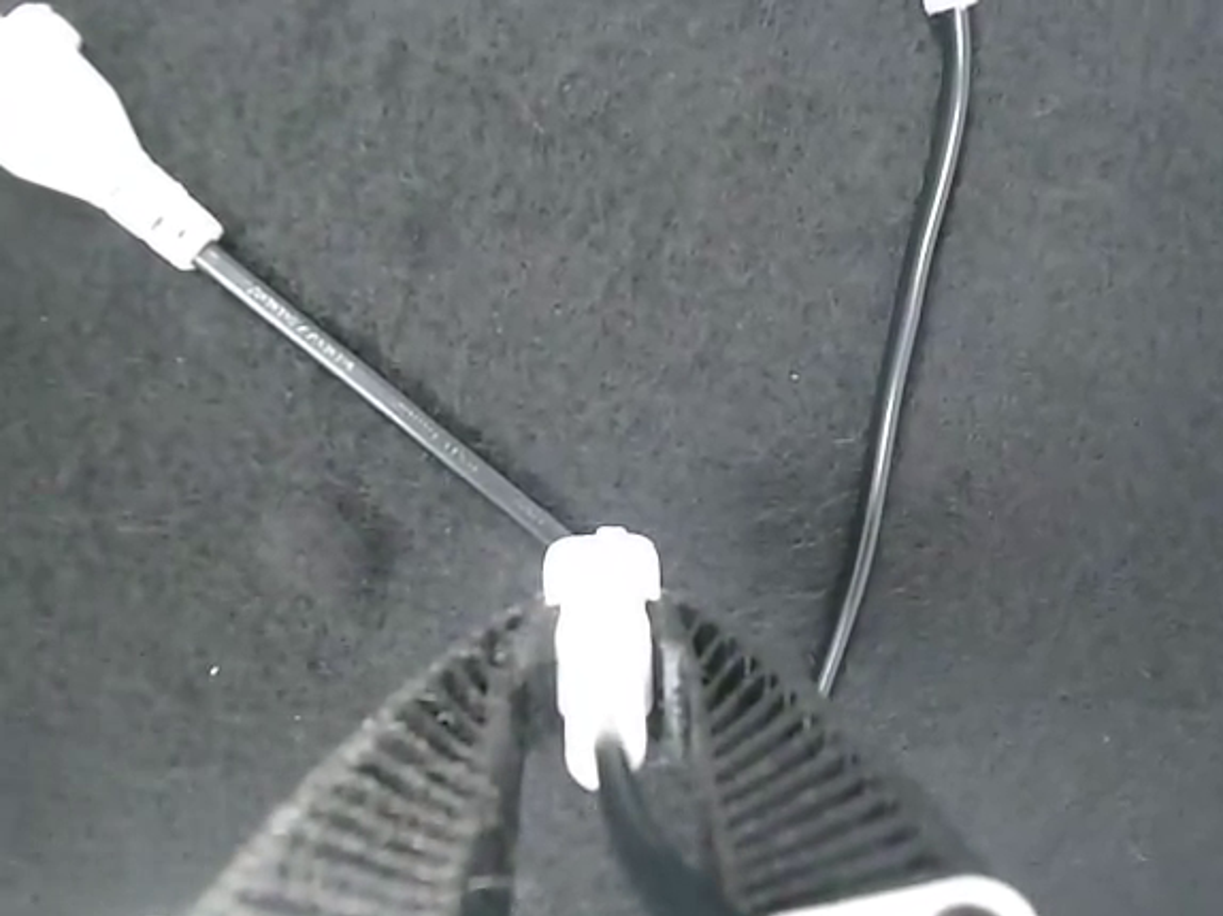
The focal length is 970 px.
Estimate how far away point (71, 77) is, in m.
0.149
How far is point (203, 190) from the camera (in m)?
0.156
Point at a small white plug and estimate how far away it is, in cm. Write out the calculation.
Pixel: (604, 576)
Endpoints: (557, 658), (650, 658)
Size in the image = 650 - 557 = 93 px
Real size ≈ 1.2 cm
Depth = focal length · real size / size in the image = 970 · 1.2 / 93 = 12.5 cm
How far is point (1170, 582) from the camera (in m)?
0.174
